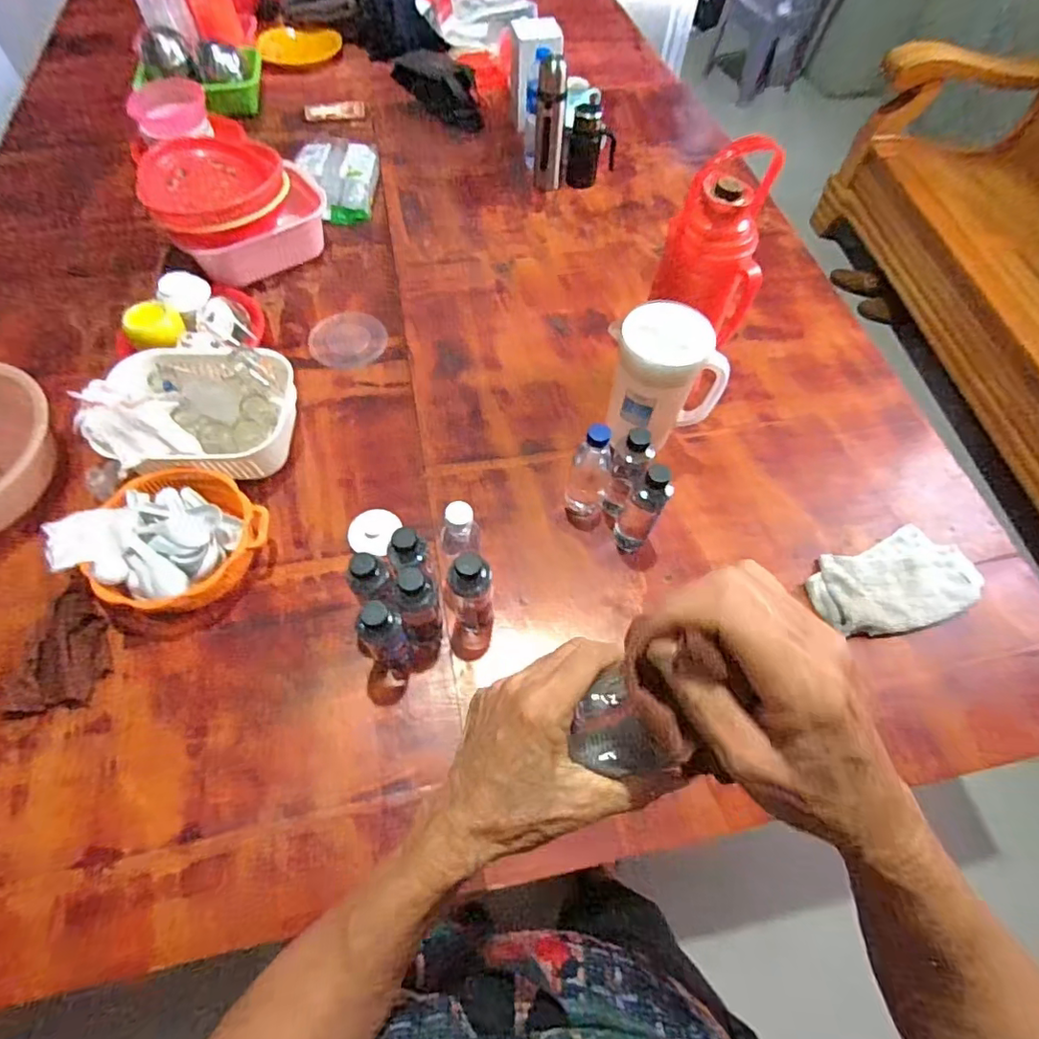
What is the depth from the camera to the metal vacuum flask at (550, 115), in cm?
123.8
